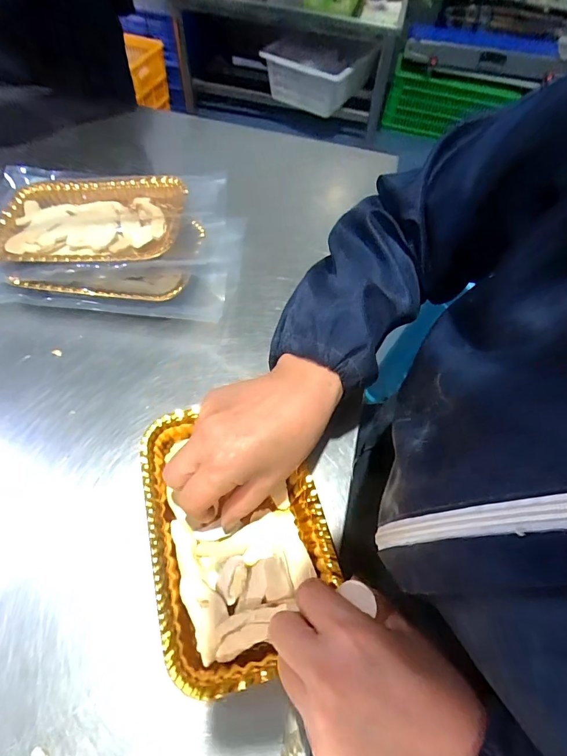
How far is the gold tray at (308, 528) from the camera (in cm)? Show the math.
Endpoints: (190, 406), (224, 697)
Actual size: about 21.6 cm
Size in pixels = sqrt((224 - 190)^2 + (697 - 406)^2) = 293 px
Focal length: about 410 px
Distance from the camera = focal length * actual size / size in pixels = 410 * 21.6 / 293 = 30.2 cm
